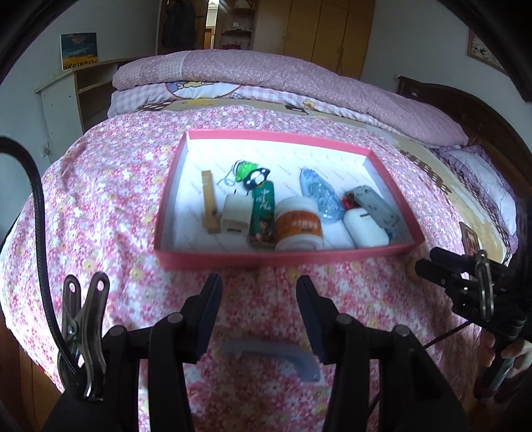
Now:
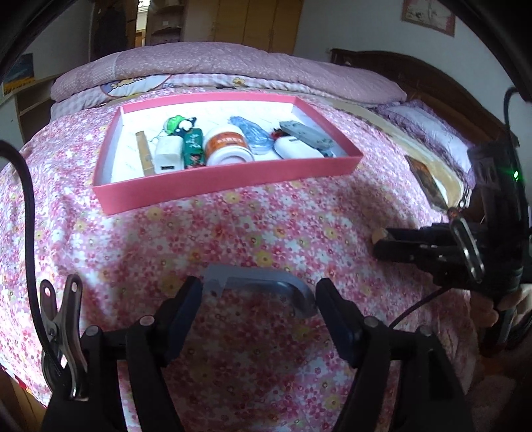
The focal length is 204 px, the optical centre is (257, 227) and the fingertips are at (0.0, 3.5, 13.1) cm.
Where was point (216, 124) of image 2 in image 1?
[287, 173]
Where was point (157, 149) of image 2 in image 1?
[226, 208]
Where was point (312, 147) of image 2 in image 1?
[380, 226]
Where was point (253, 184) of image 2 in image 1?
[316, 263]
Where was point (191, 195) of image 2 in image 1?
[255, 267]
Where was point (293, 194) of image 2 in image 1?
[351, 278]
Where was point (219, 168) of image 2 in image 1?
[291, 256]
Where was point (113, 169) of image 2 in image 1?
[175, 211]
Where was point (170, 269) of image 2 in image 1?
[224, 340]
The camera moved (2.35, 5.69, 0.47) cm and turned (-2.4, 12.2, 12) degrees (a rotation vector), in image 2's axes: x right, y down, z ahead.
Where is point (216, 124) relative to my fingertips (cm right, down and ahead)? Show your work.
Match in image 1: (287, 173)
Lens distortion: too large to triangulate
Depth ≈ 23.7 cm
Right of the camera ≈ -5.4 cm
Down from the camera ≈ -13.5 cm
From the fingertips = (right, down, depth) − fingertips = (-5.4, -13.5, 23.7) − (0.0, 3.5, 13.1) = (-5.4, -17.0, 10.6) cm
Between the fingers? no
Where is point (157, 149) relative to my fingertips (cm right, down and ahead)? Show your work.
Match in image 1: (226, 208)
Lens distortion: too large to triangulate
Depth ≈ 15.5 cm
Right of the camera ≈ -8.8 cm
Down from the camera ≈ -6.9 cm
From the fingertips = (right, down, depth) − fingertips = (-8.8, -6.9, 15.5) − (0.0, 3.5, 13.1) = (-8.8, -10.4, 2.4) cm
Between the fingers? no
